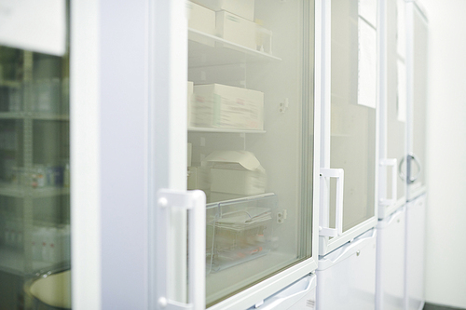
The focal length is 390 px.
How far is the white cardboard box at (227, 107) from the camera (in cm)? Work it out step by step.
Endpoints: (193, 104), (263, 109)
Actual size: about 18.9 cm
Apparent size = sqrt((263 - 193)^2 + (109 - 104)^2) = 70 px
Depth = focal length * actual size / apparent size = 390 * 18.9 / 70 = 105.3 cm
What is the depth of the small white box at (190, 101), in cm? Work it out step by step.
Endpoints: (190, 81), (190, 127)
Actual size: about 10.4 cm
Apparent size = 127 - 81 = 46 px
Depth = focal length * actual size / apparent size = 390 * 10.4 / 46 = 88.2 cm
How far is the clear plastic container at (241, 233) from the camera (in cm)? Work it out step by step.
Endpoints: (275, 195), (208, 273)
Actual size: about 29.4 cm
Apparent size = sqrt((275 - 208)^2 + (273 - 195)^2) = 103 px
Depth = focal length * actual size / apparent size = 390 * 29.4 / 103 = 111.3 cm
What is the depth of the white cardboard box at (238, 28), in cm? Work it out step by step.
Endpoints: (215, 22), (256, 36)
Actual size: about 11.9 cm
Apparent size = sqrt((256 - 215)^2 + (36 - 22)^2) = 43 px
Depth = focal length * actual size / apparent size = 390 * 11.9 / 43 = 107.9 cm
